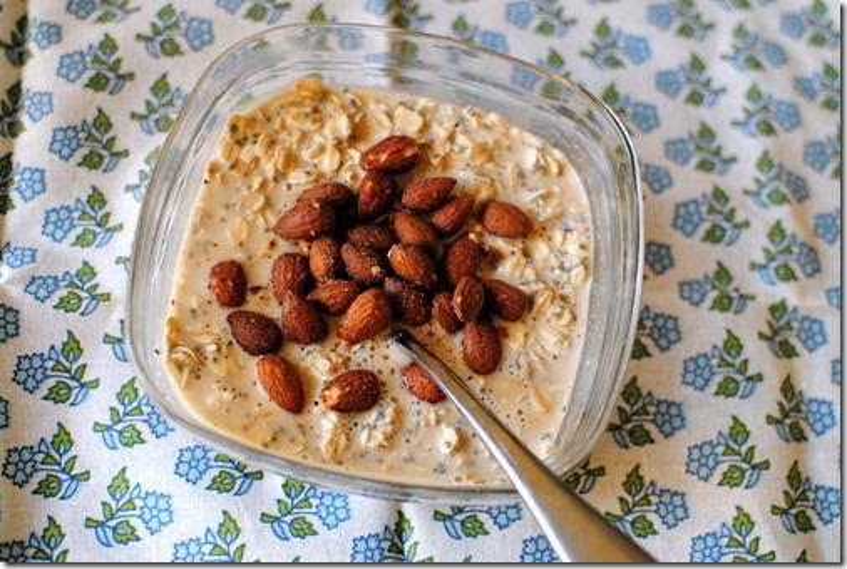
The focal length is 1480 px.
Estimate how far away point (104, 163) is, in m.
0.533
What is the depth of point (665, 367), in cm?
53.4
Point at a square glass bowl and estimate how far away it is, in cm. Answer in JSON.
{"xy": [424, 79], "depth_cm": 54.3}
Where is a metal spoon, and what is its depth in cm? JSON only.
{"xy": [533, 476], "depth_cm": 42.3}
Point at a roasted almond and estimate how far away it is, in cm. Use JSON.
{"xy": [305, 220], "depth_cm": 49.8}
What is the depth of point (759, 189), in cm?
57.0
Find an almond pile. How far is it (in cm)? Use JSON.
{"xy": [375, 276], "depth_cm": 49.1}
